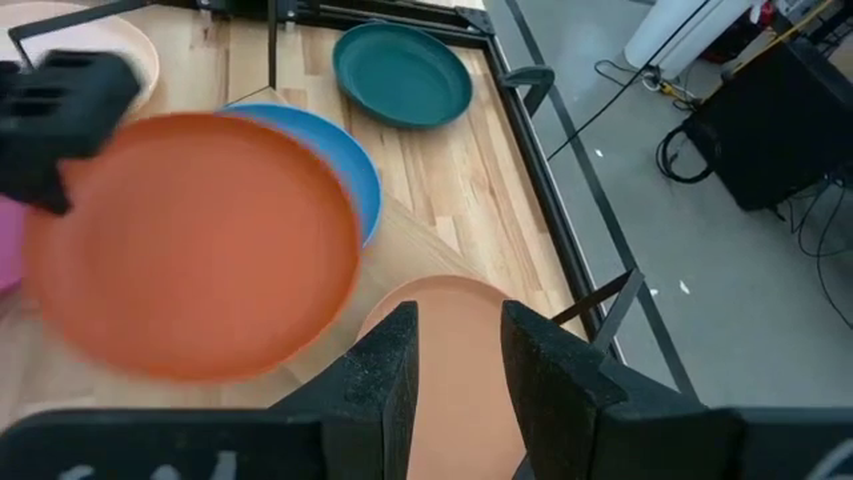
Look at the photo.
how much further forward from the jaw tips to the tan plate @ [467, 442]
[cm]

19.2 cm

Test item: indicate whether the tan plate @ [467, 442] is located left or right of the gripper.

right

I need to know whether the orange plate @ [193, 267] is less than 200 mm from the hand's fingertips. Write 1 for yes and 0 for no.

0

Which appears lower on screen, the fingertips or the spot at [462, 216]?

the fingertips

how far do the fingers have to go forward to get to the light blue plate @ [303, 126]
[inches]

15.0 in

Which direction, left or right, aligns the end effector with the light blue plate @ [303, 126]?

left

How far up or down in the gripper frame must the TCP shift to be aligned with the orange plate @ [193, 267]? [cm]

6.4 cm down

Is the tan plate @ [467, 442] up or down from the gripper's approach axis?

down

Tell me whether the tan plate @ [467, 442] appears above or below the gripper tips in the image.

below

